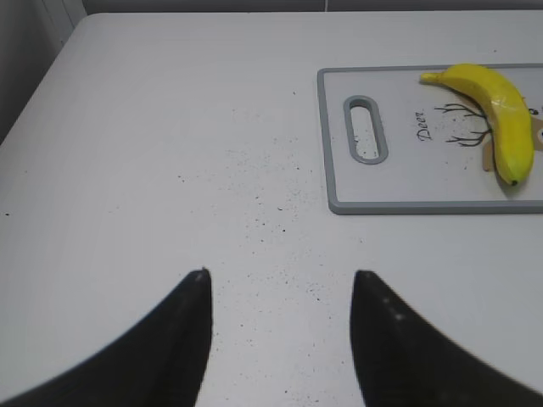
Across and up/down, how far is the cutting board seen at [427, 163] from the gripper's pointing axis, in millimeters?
right 154, down 52
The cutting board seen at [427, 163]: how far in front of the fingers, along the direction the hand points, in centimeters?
31.4
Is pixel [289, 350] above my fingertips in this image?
no
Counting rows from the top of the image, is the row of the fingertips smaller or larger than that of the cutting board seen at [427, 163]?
larger
